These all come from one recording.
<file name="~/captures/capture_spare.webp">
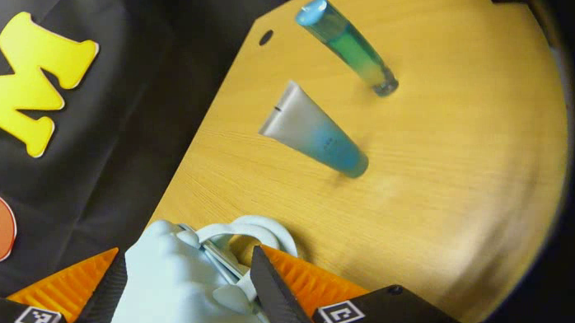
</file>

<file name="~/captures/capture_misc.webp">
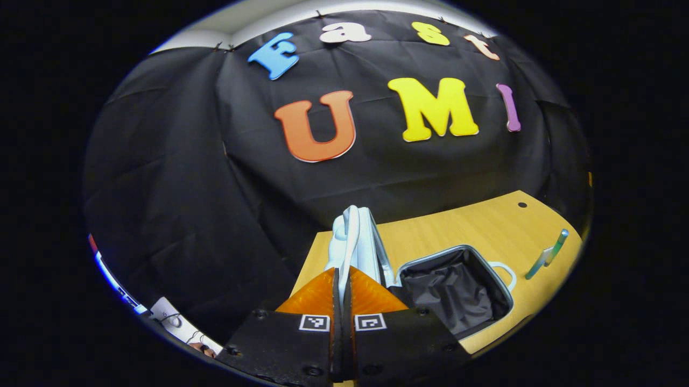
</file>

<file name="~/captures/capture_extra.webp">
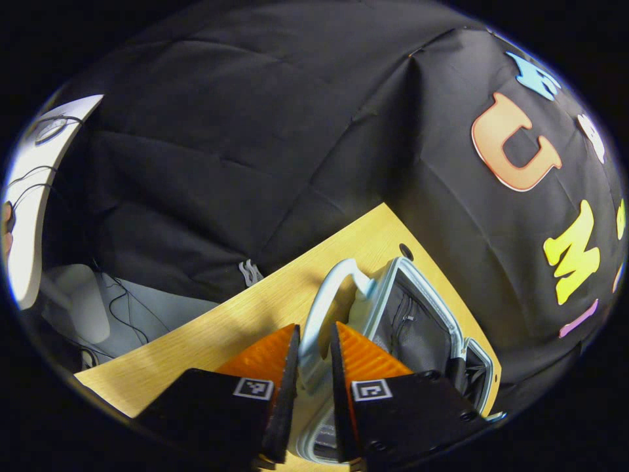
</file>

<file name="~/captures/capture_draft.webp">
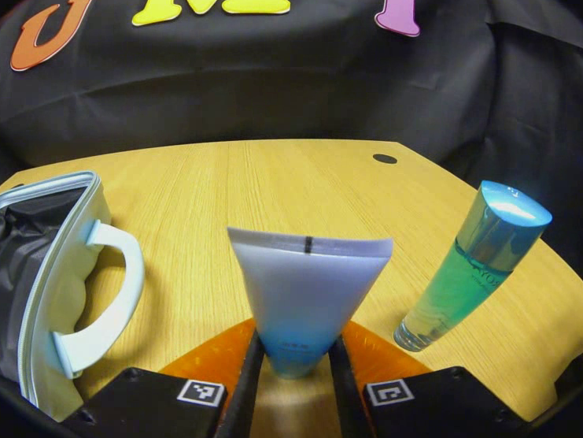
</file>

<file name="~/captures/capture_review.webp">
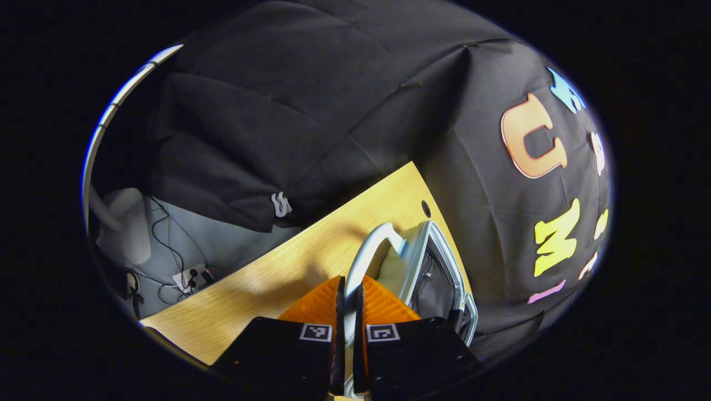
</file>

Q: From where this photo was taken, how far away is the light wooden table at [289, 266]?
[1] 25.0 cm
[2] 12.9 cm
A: [2]
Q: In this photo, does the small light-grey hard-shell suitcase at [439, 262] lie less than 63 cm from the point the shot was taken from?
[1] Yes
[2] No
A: [1]
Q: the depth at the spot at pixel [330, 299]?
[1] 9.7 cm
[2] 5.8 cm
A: [1]
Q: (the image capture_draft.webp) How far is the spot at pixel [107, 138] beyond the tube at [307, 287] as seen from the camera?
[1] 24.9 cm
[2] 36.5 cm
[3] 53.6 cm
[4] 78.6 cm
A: [2]
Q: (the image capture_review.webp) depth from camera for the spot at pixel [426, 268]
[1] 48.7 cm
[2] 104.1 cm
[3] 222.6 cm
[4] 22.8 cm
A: [4]
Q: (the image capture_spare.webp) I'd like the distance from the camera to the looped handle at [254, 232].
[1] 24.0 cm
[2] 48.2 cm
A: [1]
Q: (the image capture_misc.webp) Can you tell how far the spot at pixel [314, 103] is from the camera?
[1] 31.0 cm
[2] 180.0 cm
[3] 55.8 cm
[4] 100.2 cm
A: [3]
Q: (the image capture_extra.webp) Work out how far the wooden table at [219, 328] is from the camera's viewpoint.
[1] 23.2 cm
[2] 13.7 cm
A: [2]
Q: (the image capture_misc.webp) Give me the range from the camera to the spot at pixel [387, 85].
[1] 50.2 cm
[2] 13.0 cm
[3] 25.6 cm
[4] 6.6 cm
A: [1]
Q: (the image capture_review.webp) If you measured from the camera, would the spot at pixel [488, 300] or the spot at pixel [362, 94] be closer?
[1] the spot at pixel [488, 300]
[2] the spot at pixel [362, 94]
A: [2]
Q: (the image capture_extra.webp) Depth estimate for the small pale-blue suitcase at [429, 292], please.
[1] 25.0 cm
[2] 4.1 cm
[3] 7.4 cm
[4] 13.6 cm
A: [1]
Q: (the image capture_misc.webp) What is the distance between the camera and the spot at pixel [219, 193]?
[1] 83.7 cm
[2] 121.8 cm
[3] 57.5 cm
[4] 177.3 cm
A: [3]
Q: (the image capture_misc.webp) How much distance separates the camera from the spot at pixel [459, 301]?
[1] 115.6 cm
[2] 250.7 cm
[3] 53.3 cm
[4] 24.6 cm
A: [4]
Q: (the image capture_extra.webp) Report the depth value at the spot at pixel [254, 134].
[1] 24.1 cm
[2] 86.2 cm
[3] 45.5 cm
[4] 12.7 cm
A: [3]
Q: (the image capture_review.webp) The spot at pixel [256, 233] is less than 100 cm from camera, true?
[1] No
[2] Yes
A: [2]
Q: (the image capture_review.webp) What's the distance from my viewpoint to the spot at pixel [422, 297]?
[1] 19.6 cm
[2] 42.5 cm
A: [1]
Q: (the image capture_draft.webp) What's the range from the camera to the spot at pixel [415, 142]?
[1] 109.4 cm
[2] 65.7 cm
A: [2]
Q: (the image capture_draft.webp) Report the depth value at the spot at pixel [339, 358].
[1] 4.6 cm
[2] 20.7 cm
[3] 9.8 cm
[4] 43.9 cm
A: [3]
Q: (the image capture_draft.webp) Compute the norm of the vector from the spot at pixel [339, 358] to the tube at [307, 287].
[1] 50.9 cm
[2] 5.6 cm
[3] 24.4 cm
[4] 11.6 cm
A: [2]
